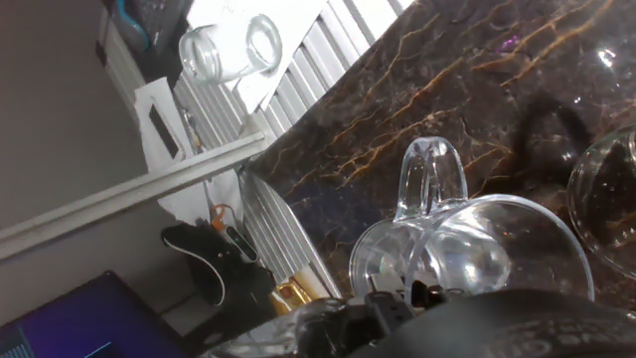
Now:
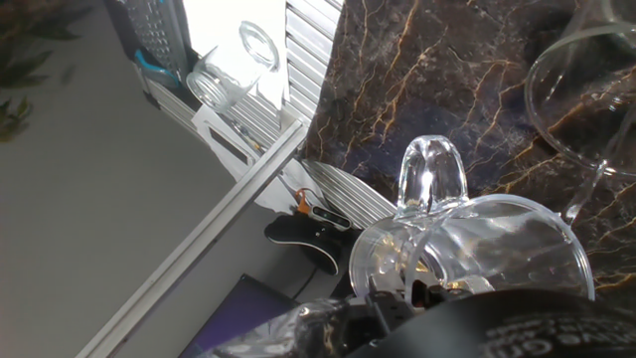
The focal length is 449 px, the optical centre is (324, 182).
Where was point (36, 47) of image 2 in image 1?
out of view
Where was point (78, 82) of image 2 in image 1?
out of view
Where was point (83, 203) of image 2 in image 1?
out of view
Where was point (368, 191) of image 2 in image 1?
[291, 230]
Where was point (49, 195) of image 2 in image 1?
out of view
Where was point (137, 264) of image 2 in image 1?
out of view
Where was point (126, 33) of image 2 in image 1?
out of view
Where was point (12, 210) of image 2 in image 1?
out of view
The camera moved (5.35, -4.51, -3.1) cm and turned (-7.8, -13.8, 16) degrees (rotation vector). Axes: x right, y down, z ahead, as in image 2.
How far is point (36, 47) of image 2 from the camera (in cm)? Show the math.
In image 1: out of view, so can't triangulate
Estimated depth ≈ 128.5 cm
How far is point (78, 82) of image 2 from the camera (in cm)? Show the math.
In image 1: out of view, so can't triangulate
Estimated depth ≈ 129.1 cm
